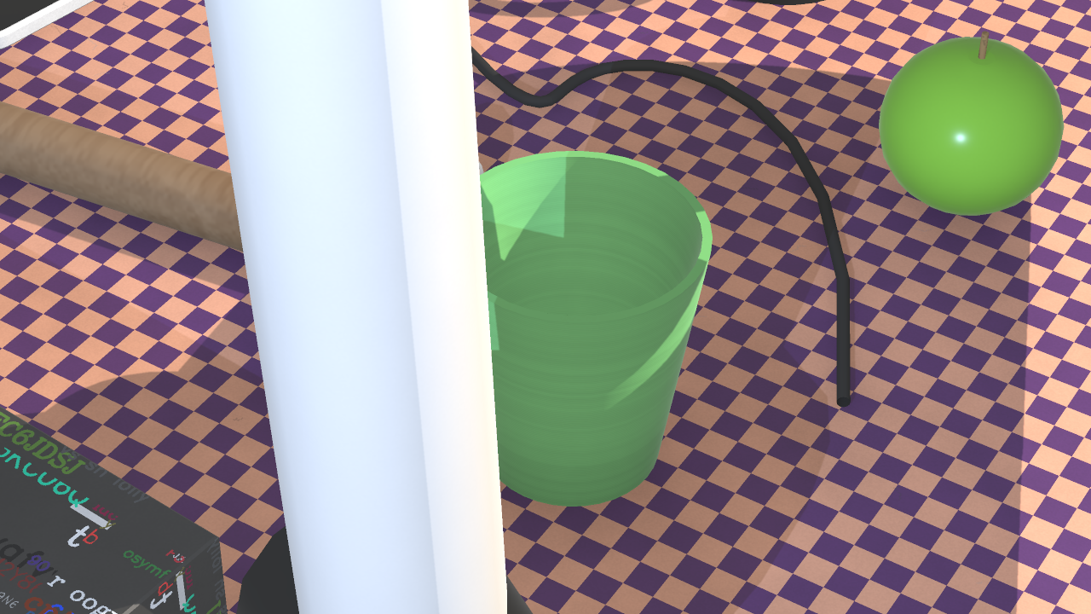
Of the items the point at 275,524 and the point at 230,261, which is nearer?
the point at 275,524

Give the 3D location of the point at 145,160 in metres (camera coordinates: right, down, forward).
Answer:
(-0.141, -0.051, 0.849)

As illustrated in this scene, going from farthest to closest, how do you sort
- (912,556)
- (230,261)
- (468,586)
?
(230,261), (912,556), (468,586)

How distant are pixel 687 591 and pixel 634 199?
12.3 cm

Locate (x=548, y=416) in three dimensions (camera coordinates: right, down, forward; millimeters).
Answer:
(1, 33, 726)

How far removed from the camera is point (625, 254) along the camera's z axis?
766 millimetres

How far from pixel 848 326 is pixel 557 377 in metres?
0.148

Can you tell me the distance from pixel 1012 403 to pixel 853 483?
0.068m

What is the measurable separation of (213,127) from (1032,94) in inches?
11.88

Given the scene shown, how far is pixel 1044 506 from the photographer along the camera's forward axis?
2.500 feet

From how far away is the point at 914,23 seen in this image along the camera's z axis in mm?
965

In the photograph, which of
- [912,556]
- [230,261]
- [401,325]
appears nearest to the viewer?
[401,325]

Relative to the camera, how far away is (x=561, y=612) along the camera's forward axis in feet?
2.380

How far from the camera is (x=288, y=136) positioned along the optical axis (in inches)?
17.61

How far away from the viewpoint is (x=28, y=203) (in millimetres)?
871

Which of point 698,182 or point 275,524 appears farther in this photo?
point 698,182

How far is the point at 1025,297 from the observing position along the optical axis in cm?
83.8

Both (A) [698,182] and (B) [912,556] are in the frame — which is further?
(A) [698,182]

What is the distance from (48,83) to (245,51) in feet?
1.663

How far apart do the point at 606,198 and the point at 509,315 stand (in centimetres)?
7.6

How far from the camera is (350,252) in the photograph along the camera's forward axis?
46.4cm

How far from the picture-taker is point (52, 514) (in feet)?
2.212

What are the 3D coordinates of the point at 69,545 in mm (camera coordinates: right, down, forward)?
(-131, 66, 666)
